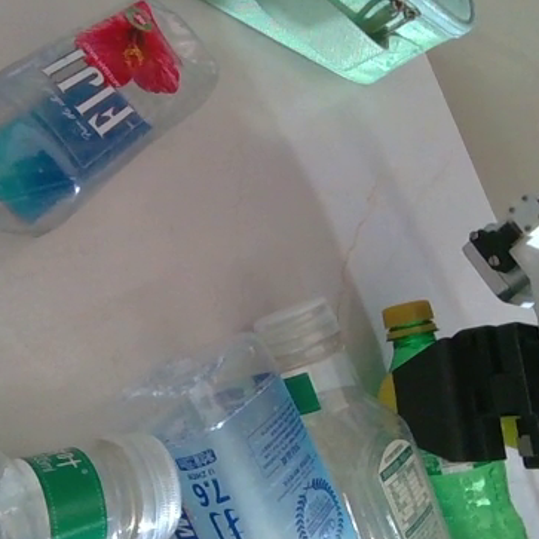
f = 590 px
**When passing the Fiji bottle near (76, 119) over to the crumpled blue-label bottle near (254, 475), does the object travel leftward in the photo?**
no

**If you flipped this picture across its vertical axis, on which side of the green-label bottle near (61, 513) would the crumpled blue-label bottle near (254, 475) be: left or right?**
left

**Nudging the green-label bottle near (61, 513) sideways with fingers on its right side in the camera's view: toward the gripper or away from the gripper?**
away from the gripper

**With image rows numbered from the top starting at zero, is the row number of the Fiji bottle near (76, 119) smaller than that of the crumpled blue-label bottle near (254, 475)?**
yes

